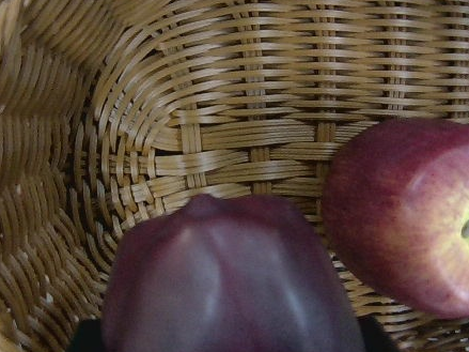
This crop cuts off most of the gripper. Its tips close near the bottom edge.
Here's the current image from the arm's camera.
Prompt: Under 4 cm from my fingertips to the red apple @ (424, 200)? True or false?
Response: false

